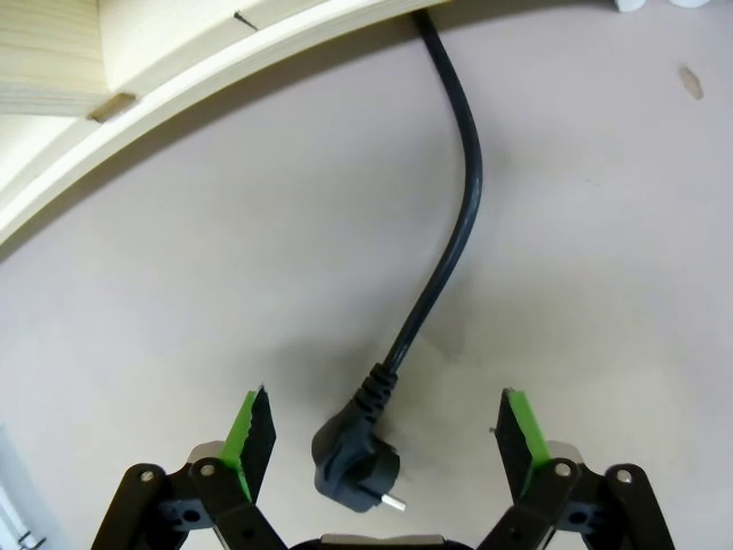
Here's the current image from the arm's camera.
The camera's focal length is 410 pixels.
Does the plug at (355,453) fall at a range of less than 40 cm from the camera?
Yes.
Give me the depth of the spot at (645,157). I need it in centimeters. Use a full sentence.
From the look of it, the spot at (645,157) is 14.0 cm from the camera.
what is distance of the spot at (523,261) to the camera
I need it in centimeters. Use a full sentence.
In this image, the depth of the spot at (523,261) is roughly 16.2 cm.
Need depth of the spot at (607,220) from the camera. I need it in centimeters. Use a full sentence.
The spot at (607,220) lies at roughly 15.0 cm from the camera.
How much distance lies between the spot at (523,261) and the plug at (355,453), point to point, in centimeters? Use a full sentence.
From the spot at (523,261) to the plug at (355,453) it is 10.6 cm.
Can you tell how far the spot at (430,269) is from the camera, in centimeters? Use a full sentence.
The camera is separated from the spot at (430,269) by 17.1 cm.
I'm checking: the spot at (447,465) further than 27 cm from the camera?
No.
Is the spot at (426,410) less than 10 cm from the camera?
No.
